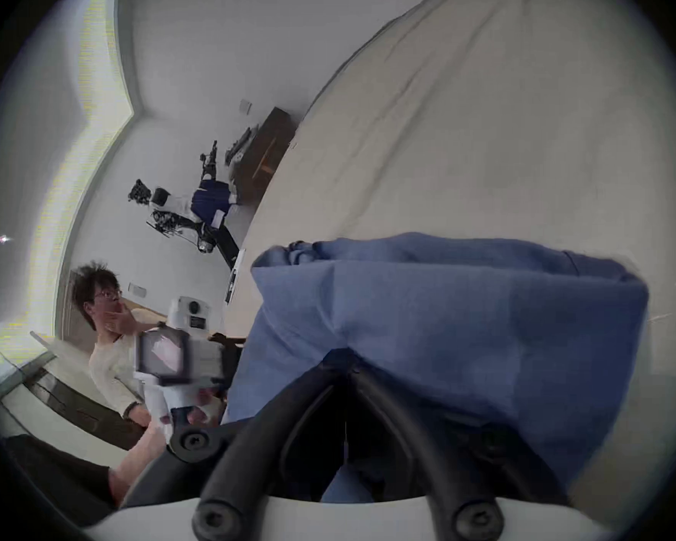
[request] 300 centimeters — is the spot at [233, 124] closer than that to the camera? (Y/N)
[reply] Y
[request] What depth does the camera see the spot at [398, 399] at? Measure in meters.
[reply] Its depth is about 0.065 meters.
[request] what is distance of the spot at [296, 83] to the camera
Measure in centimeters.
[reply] Maybe 113.0 centimeters.
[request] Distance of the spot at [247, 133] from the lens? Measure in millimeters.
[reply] Estimated at 1529 millimeters.
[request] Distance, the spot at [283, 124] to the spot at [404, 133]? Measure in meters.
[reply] Estimated: 1.714 meters.
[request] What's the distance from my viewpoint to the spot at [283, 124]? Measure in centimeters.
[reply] Roughly 143.3 centimeters.
